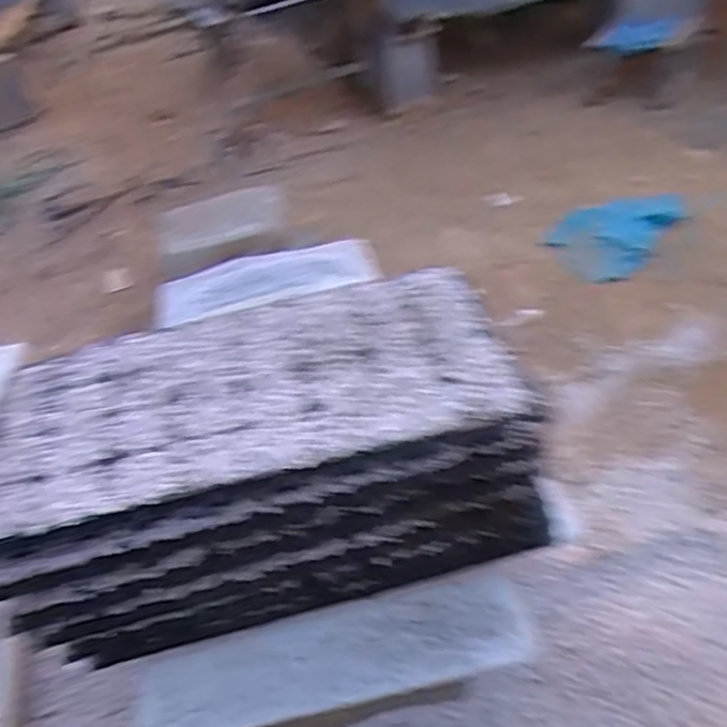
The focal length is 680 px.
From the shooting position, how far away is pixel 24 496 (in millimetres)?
538

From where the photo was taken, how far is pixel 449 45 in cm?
192.6

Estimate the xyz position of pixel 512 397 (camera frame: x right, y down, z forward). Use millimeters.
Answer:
(120, 28, 551)

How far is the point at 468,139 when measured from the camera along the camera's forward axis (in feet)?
5.852

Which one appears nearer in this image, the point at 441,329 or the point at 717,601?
the point at 441,329

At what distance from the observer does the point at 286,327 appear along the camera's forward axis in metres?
0.670

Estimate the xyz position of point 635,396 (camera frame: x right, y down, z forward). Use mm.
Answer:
(426, 53, 1083)

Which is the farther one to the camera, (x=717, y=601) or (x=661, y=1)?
(x=661, y=1)

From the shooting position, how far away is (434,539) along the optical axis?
0.636m

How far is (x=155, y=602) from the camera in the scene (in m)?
0.594

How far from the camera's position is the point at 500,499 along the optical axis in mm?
623

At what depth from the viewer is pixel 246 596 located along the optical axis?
62.3 centimetres

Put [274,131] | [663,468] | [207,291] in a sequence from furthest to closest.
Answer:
[274,131], [207,291], [663,468]

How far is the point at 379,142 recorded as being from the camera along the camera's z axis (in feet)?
6.437

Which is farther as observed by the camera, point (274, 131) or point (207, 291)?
point (274, 131)

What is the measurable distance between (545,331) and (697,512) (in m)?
0.419

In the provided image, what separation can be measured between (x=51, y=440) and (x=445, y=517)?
0.363 m

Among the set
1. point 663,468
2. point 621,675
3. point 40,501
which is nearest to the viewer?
point 40,501

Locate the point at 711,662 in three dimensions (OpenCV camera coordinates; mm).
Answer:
(376, 324, 743)

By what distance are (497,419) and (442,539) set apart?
0.158 meters

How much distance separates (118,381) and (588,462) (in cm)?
68.0

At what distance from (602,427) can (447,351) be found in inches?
21.18

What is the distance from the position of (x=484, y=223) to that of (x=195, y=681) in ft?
3.708
